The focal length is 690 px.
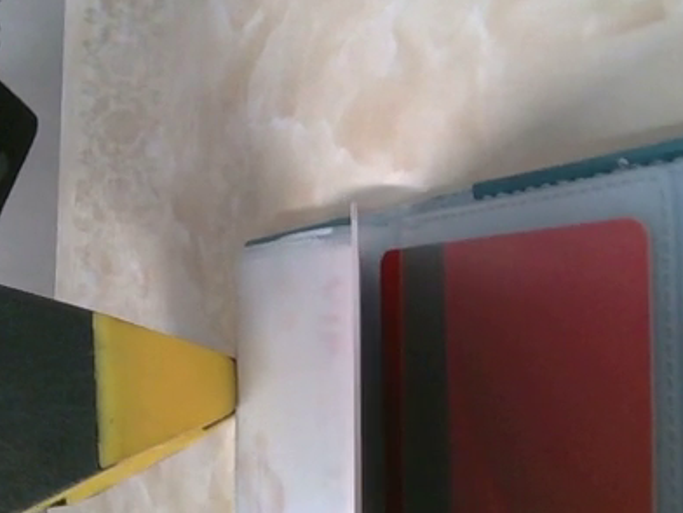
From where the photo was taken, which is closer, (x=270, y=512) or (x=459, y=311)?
(x=459, y=311)

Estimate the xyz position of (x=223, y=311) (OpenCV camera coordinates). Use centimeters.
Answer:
(-3.9, 1.8, 22.7)

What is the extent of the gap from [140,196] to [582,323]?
260 mm

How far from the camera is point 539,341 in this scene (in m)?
0.101

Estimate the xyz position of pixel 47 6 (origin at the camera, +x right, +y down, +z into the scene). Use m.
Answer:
(-0.244, -0.207, 0.587)

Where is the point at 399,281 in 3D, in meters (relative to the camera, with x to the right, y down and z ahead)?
(0.011, 0.005, 0.128)

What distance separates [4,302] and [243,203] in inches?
3.16

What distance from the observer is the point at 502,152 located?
119mm

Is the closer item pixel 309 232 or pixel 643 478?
pixel 643 478

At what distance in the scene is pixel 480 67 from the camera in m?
0.125

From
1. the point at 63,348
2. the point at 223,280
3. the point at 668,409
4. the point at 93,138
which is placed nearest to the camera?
the point at 668,409

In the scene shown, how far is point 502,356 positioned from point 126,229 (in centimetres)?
26.9

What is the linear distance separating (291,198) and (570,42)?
3.74 inches

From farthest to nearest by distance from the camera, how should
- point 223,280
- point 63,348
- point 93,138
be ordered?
point 93,138
point 223,280
point 63,348

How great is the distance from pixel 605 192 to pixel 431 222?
0.036 m

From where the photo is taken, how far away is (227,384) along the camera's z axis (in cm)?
17.6

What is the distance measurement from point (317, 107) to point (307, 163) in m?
0.014

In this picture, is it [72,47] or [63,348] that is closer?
[63,348]

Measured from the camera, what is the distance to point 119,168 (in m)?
0.352

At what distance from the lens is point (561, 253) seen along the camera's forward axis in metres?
0.099

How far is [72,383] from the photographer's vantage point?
15.3 centimetres

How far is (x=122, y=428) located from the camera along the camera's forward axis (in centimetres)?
15.3

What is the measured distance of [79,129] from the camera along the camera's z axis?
443mm
